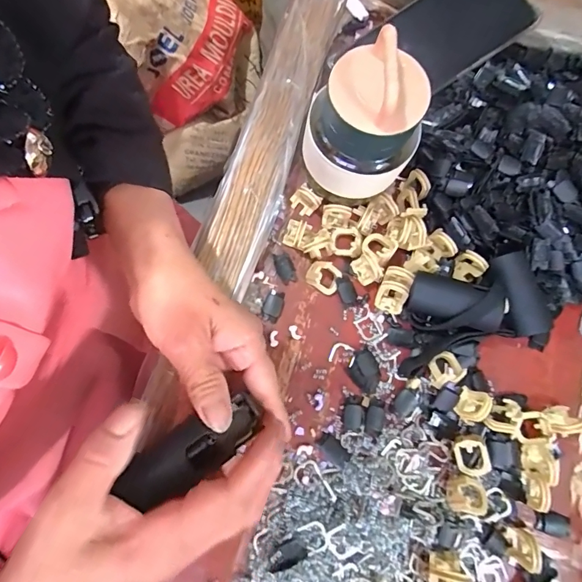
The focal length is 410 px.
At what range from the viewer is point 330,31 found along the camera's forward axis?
0.337 metres

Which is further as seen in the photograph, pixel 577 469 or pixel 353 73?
pixel 577 469

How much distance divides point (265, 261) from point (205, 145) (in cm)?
65.4

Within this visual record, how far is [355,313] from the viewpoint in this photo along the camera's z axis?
318 mm

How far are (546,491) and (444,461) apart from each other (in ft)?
0.214

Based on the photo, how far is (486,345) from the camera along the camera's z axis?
32.1 cm

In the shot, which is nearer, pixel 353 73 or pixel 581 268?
pixel 353 73

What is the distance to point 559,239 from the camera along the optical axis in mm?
308

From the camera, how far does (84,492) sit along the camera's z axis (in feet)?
0.619

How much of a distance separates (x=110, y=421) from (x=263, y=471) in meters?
0.078

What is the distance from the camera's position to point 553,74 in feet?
1.062

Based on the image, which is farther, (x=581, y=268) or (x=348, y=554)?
(x=581, y=268)

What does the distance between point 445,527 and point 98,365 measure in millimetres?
273

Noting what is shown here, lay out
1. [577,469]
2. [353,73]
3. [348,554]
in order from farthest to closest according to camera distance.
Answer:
[577,469] → [348,554] → [353,73]

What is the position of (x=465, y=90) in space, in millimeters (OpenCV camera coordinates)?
(146, -169, 325)

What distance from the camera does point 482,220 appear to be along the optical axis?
30.6cm

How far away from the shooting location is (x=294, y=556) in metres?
0.284

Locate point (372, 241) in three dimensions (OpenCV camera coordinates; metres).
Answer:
(0.065, -0.041, 0.322)

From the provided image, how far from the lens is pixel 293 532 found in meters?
0.289

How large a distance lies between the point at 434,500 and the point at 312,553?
9.0 centimetres

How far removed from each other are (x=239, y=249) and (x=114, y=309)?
111 mm

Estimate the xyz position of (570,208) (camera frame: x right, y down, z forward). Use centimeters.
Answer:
(21.3, -6.4, 30.7)

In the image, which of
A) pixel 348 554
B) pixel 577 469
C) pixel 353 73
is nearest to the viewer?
pixel 353 73
